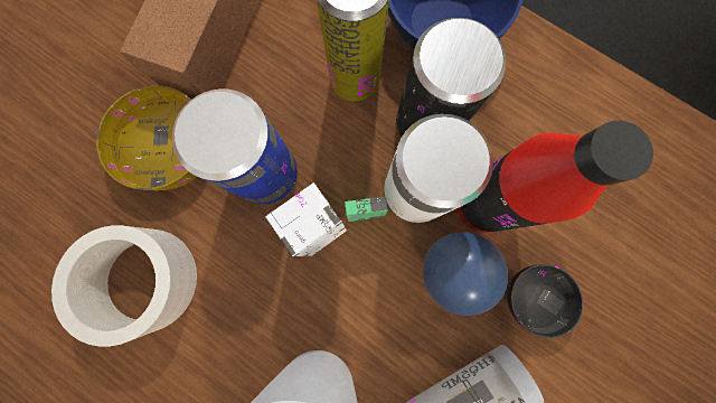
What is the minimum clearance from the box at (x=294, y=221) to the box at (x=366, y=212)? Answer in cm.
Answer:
0.7
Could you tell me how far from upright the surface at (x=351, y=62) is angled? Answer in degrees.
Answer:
0
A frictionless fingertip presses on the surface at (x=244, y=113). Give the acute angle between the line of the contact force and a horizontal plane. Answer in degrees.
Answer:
90
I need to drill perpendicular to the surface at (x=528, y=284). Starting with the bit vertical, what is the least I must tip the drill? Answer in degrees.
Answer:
0
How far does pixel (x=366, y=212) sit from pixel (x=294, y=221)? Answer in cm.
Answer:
7.1
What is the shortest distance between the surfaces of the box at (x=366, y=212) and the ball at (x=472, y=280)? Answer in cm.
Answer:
5.0
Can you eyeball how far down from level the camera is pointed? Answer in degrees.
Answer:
81
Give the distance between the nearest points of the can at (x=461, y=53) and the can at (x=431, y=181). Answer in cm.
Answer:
0.9
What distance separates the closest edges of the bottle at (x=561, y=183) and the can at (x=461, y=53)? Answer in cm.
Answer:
4.1
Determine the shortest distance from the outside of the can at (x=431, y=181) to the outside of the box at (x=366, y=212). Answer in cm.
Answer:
0.5
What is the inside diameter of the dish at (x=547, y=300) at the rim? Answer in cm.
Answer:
6.3
